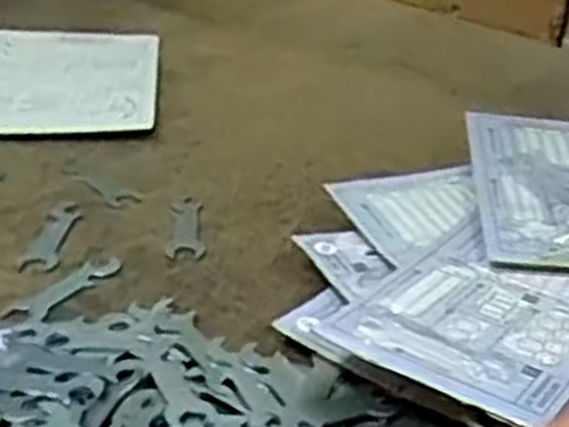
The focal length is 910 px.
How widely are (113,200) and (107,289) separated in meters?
0.13

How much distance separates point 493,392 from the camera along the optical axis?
0.49 metres

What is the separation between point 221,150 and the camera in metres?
0.84

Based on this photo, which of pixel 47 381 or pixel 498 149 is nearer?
pixel 47 381

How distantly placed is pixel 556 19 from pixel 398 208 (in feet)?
1.80

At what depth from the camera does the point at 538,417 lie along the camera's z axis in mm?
479

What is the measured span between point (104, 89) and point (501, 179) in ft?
1.38

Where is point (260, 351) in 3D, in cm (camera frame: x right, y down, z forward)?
(-1.5, 8.8, 57.9)

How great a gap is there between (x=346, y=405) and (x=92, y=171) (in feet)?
1.20

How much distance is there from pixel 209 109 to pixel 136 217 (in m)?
0.23

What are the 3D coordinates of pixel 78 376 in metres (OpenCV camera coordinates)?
(-0.122, 0.097, 0.547)

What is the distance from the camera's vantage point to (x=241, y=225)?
73.4 cm

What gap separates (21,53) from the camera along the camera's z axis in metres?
1.03

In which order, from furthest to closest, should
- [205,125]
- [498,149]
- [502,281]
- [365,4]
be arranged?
[365,4], [205,125], [498,149], [502,281]

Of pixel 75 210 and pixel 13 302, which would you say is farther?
pixel 75 210

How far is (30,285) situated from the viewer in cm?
64.9

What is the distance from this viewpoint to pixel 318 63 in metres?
1.05

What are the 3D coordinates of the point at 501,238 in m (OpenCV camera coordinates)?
(0.158, 0.018, 0.658)

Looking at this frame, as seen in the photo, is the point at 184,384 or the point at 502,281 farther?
the point at 502,281

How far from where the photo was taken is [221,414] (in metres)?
0.53

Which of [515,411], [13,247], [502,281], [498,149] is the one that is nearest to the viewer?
[515,411]

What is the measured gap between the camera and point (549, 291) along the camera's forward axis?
1.992 feet

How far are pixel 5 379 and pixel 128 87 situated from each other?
0.45 meters
